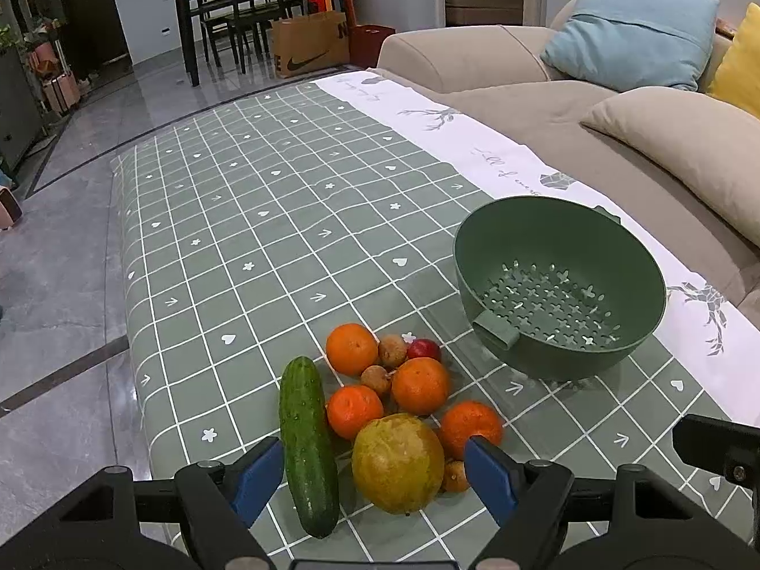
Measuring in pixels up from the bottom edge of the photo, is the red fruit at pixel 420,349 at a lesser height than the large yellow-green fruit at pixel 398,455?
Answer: no
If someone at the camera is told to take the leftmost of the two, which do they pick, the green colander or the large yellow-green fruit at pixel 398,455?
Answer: the large yellow-green fruit
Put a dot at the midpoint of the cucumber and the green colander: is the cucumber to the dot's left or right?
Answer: left
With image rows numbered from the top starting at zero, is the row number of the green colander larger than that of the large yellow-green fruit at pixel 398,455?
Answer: no
